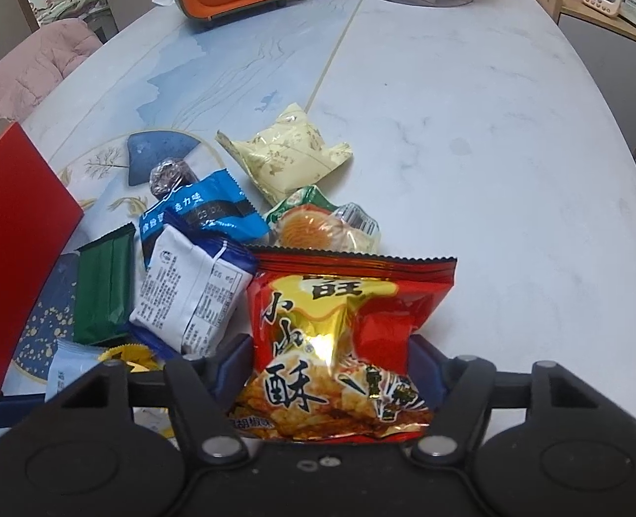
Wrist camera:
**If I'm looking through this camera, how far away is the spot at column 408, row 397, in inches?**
4.9 inches

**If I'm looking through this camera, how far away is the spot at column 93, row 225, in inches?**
10.3 inches

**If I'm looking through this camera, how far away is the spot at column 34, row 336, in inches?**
8.3 inches

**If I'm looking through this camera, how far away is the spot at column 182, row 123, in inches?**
12.4 inches

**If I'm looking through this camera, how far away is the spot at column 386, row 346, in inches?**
5.3 inches

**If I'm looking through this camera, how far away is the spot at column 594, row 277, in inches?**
7.4 inches

